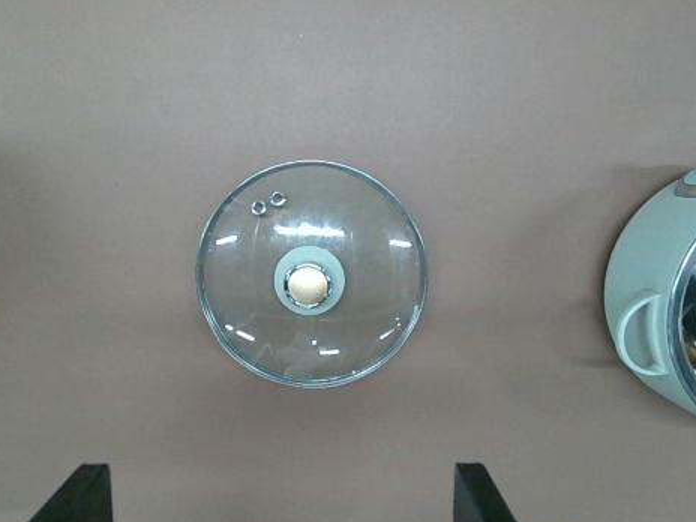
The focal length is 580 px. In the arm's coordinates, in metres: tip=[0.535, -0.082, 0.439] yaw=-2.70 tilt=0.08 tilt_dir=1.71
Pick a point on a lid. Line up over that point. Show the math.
Lid: pixel (311, 266)
Spot straight below the gripper: (321, 250)
Gap right in the picture ≈ -0.009 m
Gap up in the picture ≈ -0.012 m
Picture right, in the arm's axes = (cos(yaw), sin(yaw)) = (cos(-2.70), sin(-2.70)) = (-0.904, -0.427)
Picture up, in the arm's axes = (-sin(yaw), cos(yaw)) = (0.427, -0.904)
Move = gap right × picture right + gap up × picture up = -0.009 × (-0.904, -0.427) + (-0.012) × (0.427, -0.904) = (0.003, 0.015) m
Goal = tip + move = (0.535, -0.082) + (0.003, 0.015) = (0.538, -0.067) m
Length of the move = √(0.003² + 0.015²) = 0.015 m
Lined up before the move (within 0.02 m)? 0.015 < 0.02, so yes
